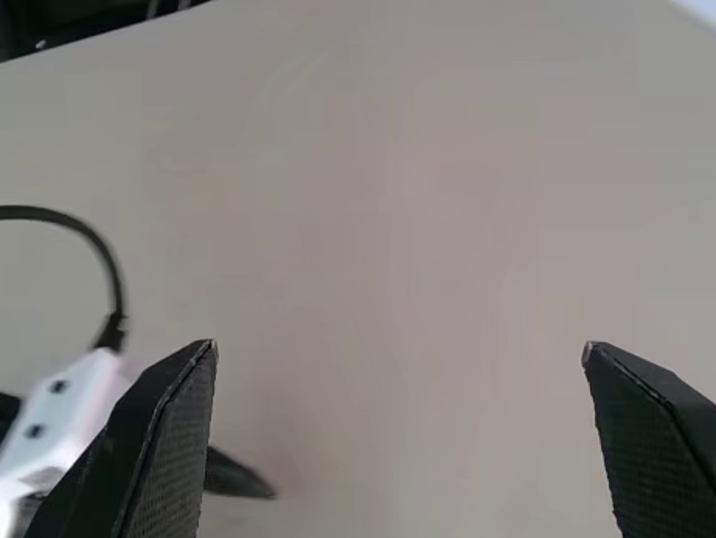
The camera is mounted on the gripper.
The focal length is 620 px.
[request] What's the distance to pixel (109, 389) from the camera position? Tell me briefly.
[reply] Maybe 8.6 inches.
[request] Say the depth of pixel (246, 490). Tell me briefly.
[reply] Its depth is about 11.7 inches.
[request] whether pixel (3, 482) is farther from the viewer than pixel (160, 409)
[reply] Yes
[request] I need to know: is pixel (677, 527) over 2 inches from the camera?
[reply] Yes
[request] What distance separates pixel (659, 405) from the camera? Tell me briefly.
[reply] Approximately 3.2 inches.
[request] Is it more than 7.3 inches from the camera to pixel (702, 437)?
[reply] No
[request] Can you measure pixel (659, 405) to pixel (109, 389)? Tell me briefly.
[reply] Just about 7.5 inches.
[request] What is the direct line distance between pixel (3, 482) and pixel (160, 409)? Tell me briefly.
[reply] Around 6.7 inches, point to point.
